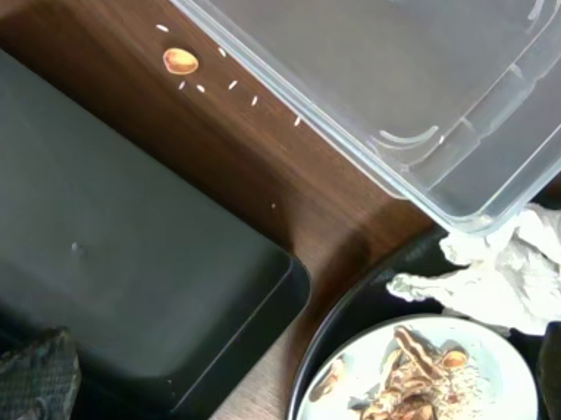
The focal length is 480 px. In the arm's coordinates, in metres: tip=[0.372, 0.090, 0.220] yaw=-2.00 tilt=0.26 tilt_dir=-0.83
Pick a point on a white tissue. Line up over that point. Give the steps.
White tissue: at (554, 270)
Spot straight below the gripper: (275, 159)
Gap right in the image: about 0.183 m
Gap up in the image: about -0.071 m
Image right, in the arm's axes = (cos(yaw), sin(yaw)) = (cos(-2.00), sin(-2.00)) = (-0.416, -0.909)
Image up, in the arm's axes = (-sin(yaw), cos(yaw)) = (0.909, -0.416)
Move = gap right * image right + gap up * image up = 0.183 * (-0.416, -0.909) + (-0.071) * (0.909, -0.416) = (-0.141, -0.137) m
Goal = tip + move = (0.372, 0.090) + (-0.141, -0.137) = (0.231, -0.047) m
Length of the move = sqrt((-0.141)^2 + (-0.137)^2) = 0.197 m
Lined up already (within 0.02 m)? 0.197 >= 0.02, so no
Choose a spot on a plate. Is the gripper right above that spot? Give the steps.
Plate: at (492, 359)
Spot straight below the gripper: (275, 159)
Gap right in the image: about 0.161 m
Gap up in the image: about -0.153 m
Image right, in the arm's axes = (cos(yaw), sin(yaw)) = (cos(-2.00), sin(-2.00)) = (-0.416, -0.909)
Image up, in the arm's axes = (-sin(yaw), cos(yaw)) = (0.909, -0.416)
Move = gap right * image right + gap up * image up = 0.161 * (-0.416, -0.909) + (-0.153) * (0.909, -0.416) = (-0.206, -0.083) m
Goal = tip + move = (0.372, 0.090) + (-0.206, -0.083) = (0.166, 0.007) m
Length of the move = sqrt((-0.206)^2 + (-0.083)^2) = 0.222 m
Lined up (within 0.02 m)? 0.222 >= 0.02, so no
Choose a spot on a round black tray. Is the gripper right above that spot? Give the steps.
Round black tray: at (367, 306)
Spot straight below the gripper: (275, 159)
Gap right in the image: about 0.065 m
Gap up in the image: about -0.109 m
Image right, in the arm's axes = (cos(yaw), sin(yaw)) = (cos(-2.00), sin(-2.00)) = (-0.416, -0.909)
Image up, in the arm's axes = (-sin(yaw), cos(yaw)) = (0.909, -0.416)
Move = gap right * image right + gap up * image up = 0.065 * (-0.416, -0.909) + (-0.109) * (0.909, -0.416) = (-0.126, -0.014) m
Goal = tip + move = (0.372, 0.090) + (-0.126, -0.014) = (0.246, 0.076) m
Length of the move = sqrt((-0.126)^2 + (-0.014)^2) = 0.127 m
Lined up (within 0.02 m)? 0.127 >= 0.02, so no
